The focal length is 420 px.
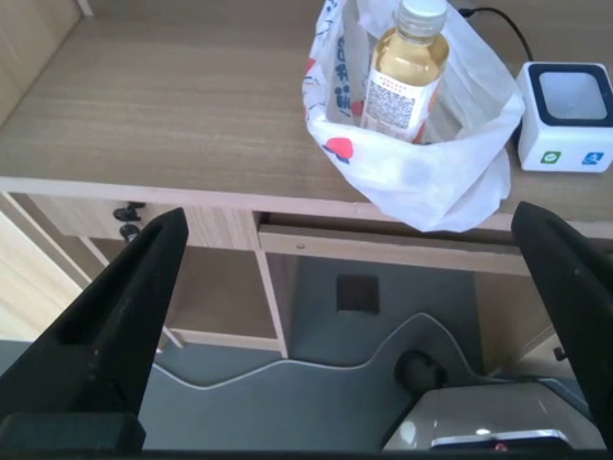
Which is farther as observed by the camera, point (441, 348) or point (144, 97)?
point (441, 348)

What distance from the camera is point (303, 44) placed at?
2.051ft

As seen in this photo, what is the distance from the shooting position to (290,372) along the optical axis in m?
1.066

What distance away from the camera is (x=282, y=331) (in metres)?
0.924

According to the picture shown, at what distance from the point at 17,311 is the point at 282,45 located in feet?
2.507

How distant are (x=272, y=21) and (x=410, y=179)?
1.358 feet

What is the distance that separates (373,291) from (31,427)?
3.762 ft

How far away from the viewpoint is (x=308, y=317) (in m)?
1.143

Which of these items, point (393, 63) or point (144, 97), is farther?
point (144, 97)

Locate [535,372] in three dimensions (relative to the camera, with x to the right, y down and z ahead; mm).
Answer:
(525, 327, 958)

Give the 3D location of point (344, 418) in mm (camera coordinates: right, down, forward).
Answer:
(90, 451, 1000)

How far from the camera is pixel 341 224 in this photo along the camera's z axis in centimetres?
56.4

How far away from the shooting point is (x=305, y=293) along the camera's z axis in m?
1.179

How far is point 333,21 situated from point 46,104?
383 millimetres

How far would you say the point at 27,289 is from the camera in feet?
2.541

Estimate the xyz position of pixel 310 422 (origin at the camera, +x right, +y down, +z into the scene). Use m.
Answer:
(0.011, 0.459, 0.999)

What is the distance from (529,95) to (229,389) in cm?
91.2

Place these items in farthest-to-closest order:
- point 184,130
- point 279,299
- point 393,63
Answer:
1. point 279,299
2. point 184,130
3. point 393,63

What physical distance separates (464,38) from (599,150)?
0.714ft

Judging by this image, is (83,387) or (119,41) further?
(119,41)

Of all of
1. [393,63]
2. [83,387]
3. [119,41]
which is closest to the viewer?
[83,387]

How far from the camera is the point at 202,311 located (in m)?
1.037

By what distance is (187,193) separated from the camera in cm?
47.3
